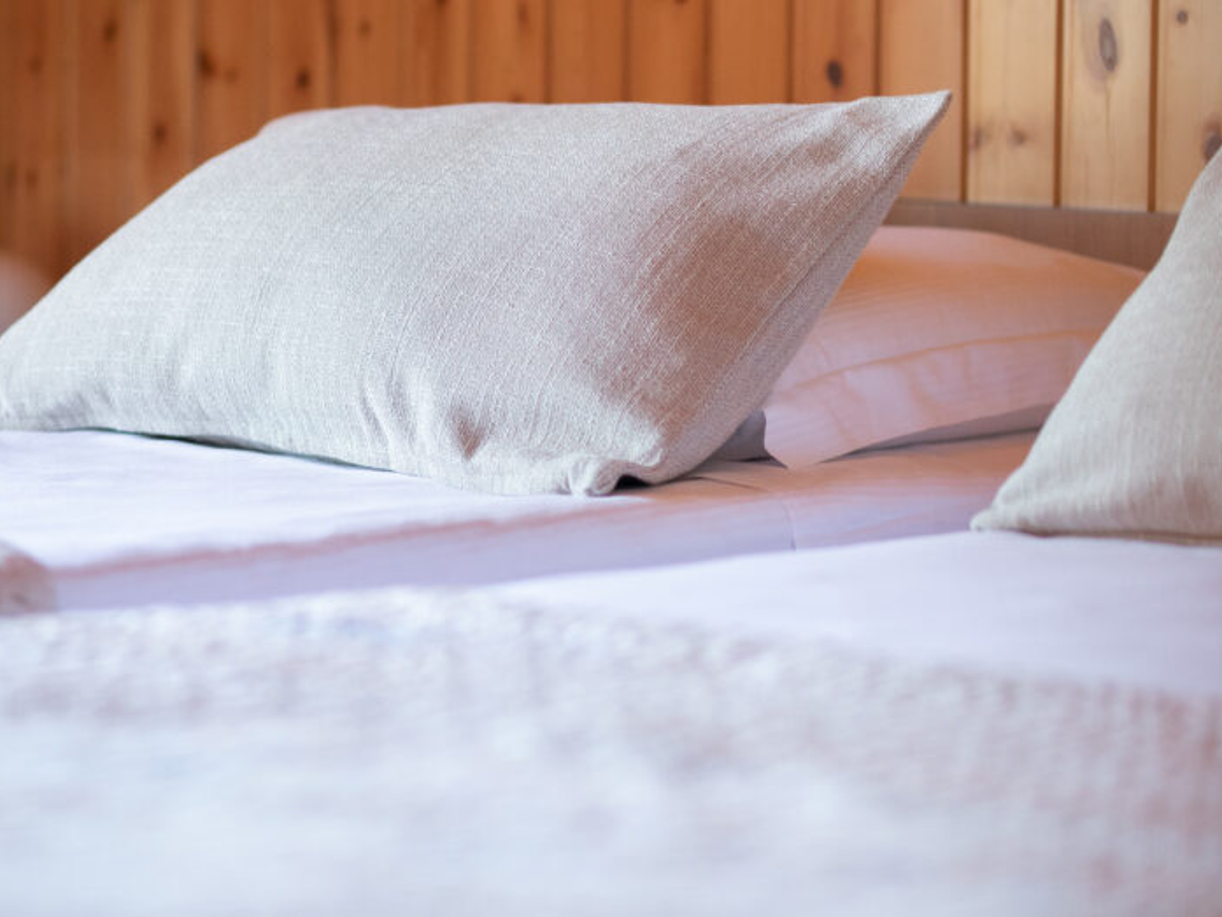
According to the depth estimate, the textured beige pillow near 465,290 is 1.70 meters from the camera.
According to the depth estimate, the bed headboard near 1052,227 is 2.11 meters from the camera.
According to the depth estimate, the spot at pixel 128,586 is 1.43 meters from the camera.
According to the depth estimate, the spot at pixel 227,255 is 1.80 meters from the camera.
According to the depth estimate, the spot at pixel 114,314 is 1.83 meters from the camera.
